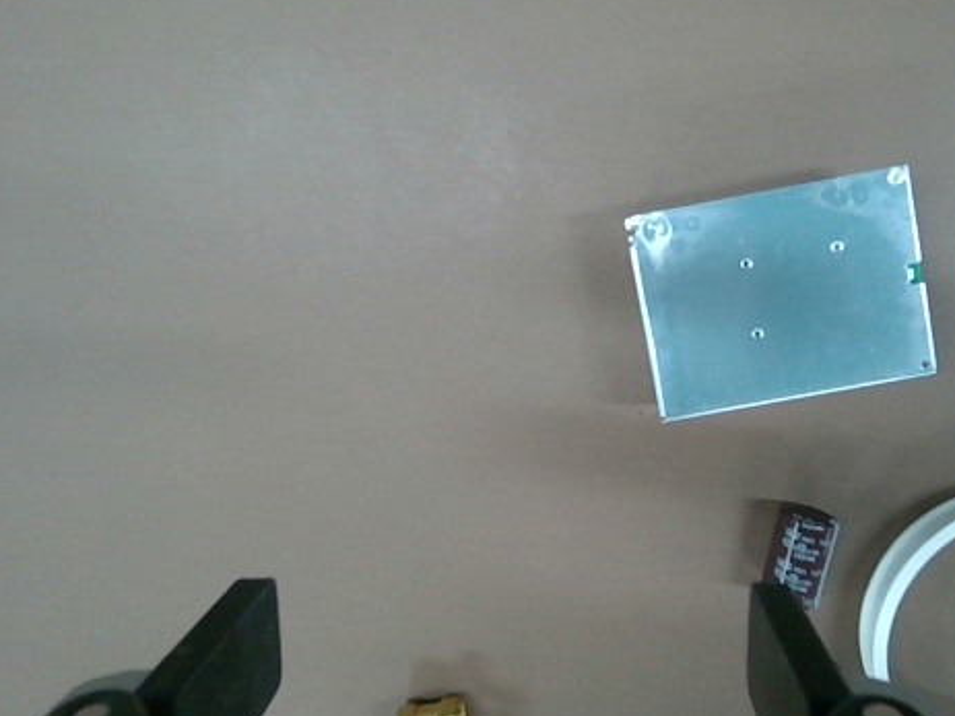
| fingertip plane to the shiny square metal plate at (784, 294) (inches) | 8.3 |
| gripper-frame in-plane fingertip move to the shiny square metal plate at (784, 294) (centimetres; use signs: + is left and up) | [-11.2, 5.8] |
